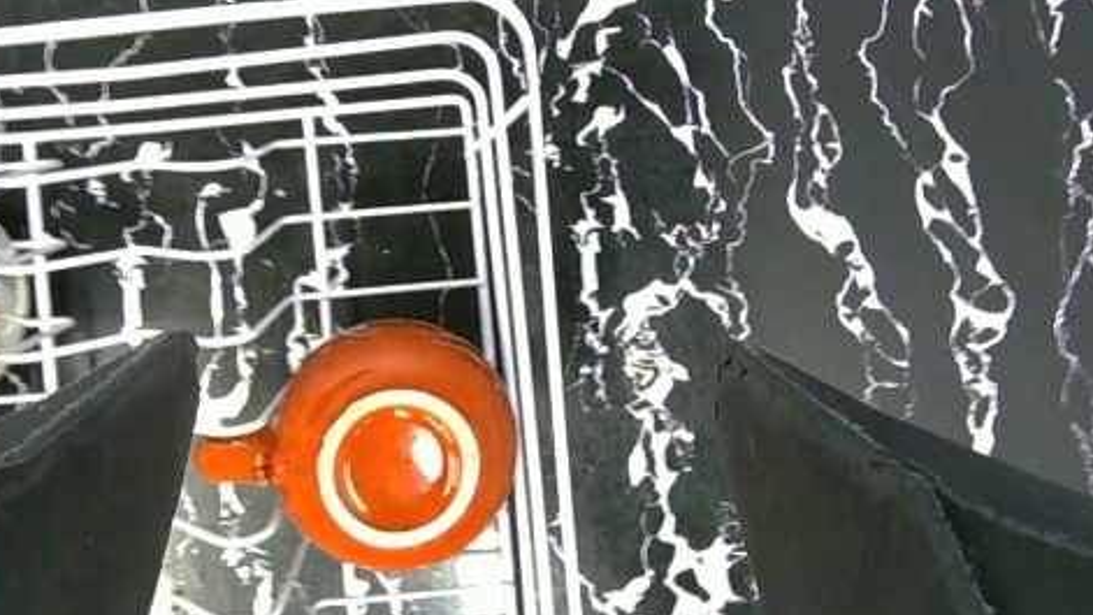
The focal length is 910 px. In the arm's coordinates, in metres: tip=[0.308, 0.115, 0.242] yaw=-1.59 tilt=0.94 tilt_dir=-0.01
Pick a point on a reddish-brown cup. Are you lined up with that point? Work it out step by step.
Reddish-brown cup: pixel (397, 474)
Going straight down, the gripper lands at: (461, 335)
Gap right in the picture: about -0.020 m
Gap up in the picture: about -0.042 m
Picture right, in the arm's axes = (cos(yaw), sin(yaw)) = (cos(-1.59), sin(-1.59)) = (-0.019, -1.000)
Picture up, in the arm's axes = (-sin(yaw), cos(yaw)) = (1.000, -0.019)
Move = gap right * picture right + gap up * picture up = -0.020 * (-0.019, -1.000) + (-0.042) * (1.000, -0.019) = (-0.042, 0.021) m
New position = tip + move = (0.308, 0.115) + (-0.042, 0.021) = (0.266, 0.136) m
Distance to move = sqrt((-0.042)^2 + 0.021^2) = 0.047 m
Lined up (within 0.02 m)? 0.047 >= 0.02, so no
